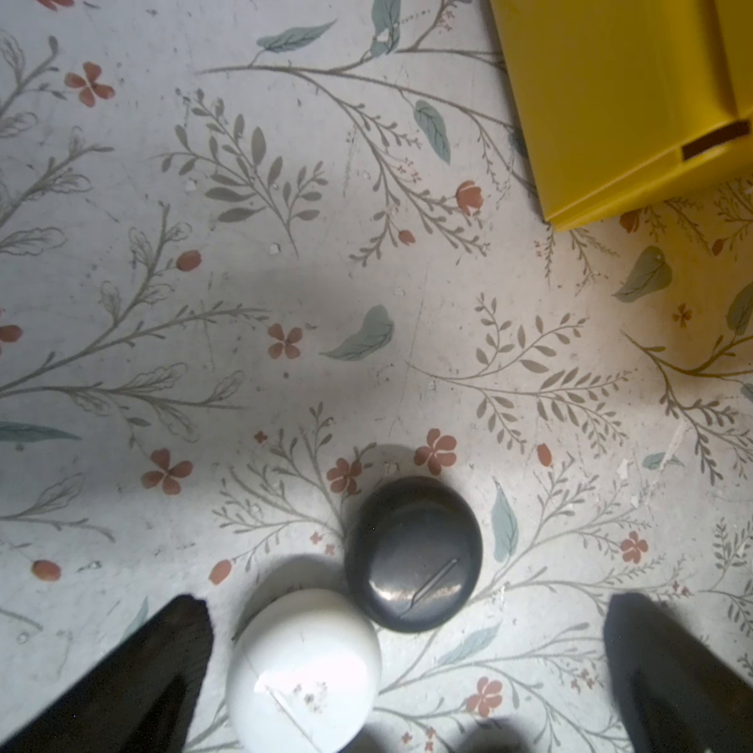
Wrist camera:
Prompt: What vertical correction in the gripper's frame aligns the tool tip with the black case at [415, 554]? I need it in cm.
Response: down: 2.3 cm

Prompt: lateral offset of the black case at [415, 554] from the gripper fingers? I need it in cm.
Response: right: 0.4 cm

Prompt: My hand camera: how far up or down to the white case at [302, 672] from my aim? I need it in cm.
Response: down: 4.5 cm

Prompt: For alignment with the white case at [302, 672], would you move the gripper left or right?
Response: left

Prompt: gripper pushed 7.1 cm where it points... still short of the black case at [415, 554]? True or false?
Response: false

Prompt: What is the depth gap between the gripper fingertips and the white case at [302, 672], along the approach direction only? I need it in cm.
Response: 1.4 cm

